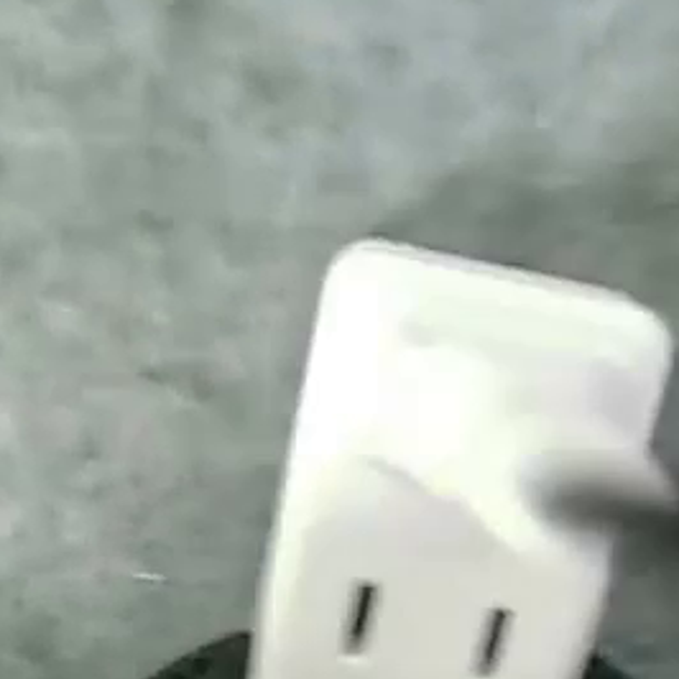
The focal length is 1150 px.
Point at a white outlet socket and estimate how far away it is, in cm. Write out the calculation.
Location: (417, 652)
Endpoints: (280, 505), (607, 574)
Apparent size = sqrt((607 - 280)^2 + (574 - 505)^2) = 334 px
True size: about 2.9 cm
Depth = focal length * true size / apparent size = 1150 * 2.9 / 334 = 10.0 cm
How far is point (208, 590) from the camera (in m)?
0.127
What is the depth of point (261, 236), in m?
0.114
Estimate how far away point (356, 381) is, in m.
0.097
